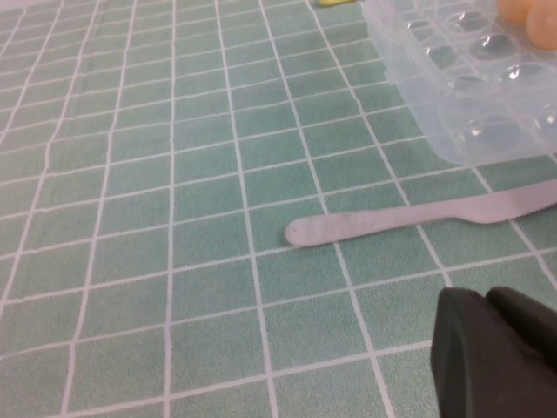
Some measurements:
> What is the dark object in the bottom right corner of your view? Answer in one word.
Gripper
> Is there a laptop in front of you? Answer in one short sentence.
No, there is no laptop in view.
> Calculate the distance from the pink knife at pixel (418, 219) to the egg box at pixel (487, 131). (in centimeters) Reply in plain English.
Looks like 7.2 cm.
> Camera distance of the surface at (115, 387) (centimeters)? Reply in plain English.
Approximately 25.6 cm.
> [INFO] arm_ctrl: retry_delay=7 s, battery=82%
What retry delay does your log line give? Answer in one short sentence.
The retry delay is 7 s.
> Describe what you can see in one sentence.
A pink plastic utensil lies on a green surface with a grid of pale lines, near a translucent plastic container holding round orange-brown items.
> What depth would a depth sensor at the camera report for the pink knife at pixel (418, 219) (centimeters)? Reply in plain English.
About 30.6 cm from the camera.
